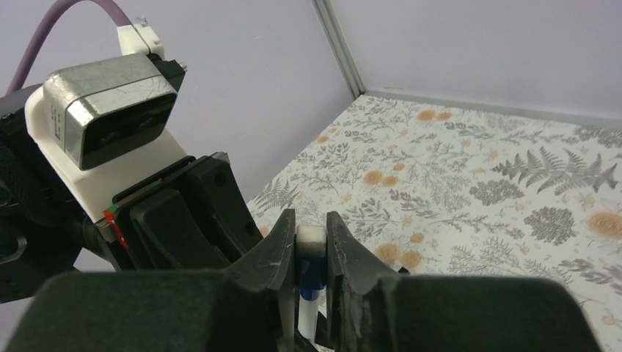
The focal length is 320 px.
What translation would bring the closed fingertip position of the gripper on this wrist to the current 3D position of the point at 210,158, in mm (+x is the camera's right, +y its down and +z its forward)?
(-57, -30, 27)

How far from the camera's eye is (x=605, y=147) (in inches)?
18.72

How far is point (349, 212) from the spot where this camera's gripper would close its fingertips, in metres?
0.463

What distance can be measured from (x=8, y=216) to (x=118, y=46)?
1.573 feet

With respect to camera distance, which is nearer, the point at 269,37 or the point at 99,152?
the point at 99,152

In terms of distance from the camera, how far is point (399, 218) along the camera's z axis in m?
0.545

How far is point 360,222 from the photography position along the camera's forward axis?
0.577 meters

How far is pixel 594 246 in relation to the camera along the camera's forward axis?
391 millimetres

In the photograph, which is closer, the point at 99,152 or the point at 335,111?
the point at 99,152

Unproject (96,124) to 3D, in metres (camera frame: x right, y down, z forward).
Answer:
(-0.080, -0.020, 0.115)

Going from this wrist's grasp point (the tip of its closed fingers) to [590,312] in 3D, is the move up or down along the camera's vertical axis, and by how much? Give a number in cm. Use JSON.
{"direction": "down", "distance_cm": 12.9}

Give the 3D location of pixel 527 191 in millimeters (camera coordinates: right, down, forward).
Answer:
(326, 17, 479)

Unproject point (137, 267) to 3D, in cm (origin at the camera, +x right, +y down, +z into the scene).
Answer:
(-8.6, 4.3, 15.3)

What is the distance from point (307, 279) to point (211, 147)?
65.9 centimetres

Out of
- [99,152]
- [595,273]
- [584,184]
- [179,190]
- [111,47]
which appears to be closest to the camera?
[99,152]

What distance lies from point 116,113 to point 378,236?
18.64 inches

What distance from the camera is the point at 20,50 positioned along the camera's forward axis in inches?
19.20

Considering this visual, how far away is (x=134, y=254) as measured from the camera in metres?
0.148

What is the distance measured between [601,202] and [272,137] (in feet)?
2.128

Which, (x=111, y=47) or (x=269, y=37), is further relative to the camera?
(x=269, y=37)

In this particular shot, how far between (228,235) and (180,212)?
0.028 meters

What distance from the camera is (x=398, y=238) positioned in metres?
0.518

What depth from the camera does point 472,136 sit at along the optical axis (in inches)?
23.82

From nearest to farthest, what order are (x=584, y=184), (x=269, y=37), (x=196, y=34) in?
(x=584, y=184), (x=196, y=34), (x=269, y=37)

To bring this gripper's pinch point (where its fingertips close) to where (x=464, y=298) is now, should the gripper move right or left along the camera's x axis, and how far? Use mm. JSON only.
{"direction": "right", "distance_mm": 16}

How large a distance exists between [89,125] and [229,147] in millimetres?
655

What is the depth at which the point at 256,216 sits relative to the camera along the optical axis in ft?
2.345
